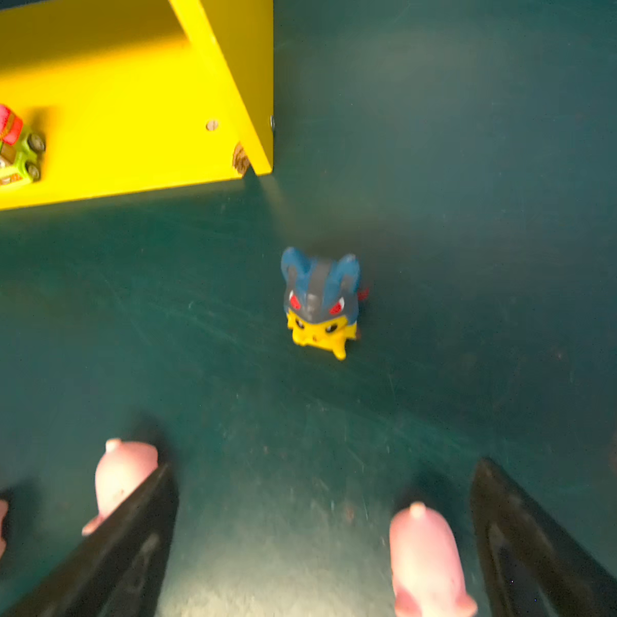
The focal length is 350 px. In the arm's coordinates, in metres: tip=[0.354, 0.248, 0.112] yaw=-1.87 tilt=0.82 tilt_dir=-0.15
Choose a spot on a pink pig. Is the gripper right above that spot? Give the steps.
Pink pig: at (424, 555)
Spot straight below the gripper: (342, 456)
Offset right in the picture ≈ 0.037 m
Offset up in the picture ≈ -0.034 m
Picture right, in the arm's axes = (cos(yaw), sin(yaw)) = (cos(-1.87), sin(-1.87)) = (-0.295, -0.956)
Picture up, in the arm's axes = (-sin(yaw), cos(yaw)) = (0.956, -0.295)
Move = offset right * picture right + offset up * picture up = 0.037 * (-0.295, -0.956) + (-0.034) * (0.956, -0.295) = (-0.043, -0.025) m
New position = tip + move = (0.354, 0.248) + (-0.043, -0.025) = (0.311, 0.223) m
Length of the move = sqrt((-0.043)^2 + (-0.025)^2) = 0.050 m
Lined up (within 0.02 m)? 0.050 >= 0.02, so no
